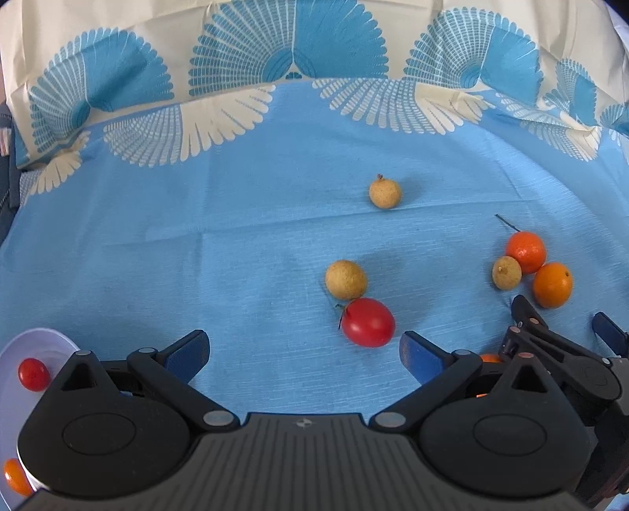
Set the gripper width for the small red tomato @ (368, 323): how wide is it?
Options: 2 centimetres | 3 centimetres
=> 3 centimetres
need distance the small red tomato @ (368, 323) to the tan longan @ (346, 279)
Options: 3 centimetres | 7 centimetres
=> 3 centimetres
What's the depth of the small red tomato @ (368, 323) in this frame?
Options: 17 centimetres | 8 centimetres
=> 17 centimetres
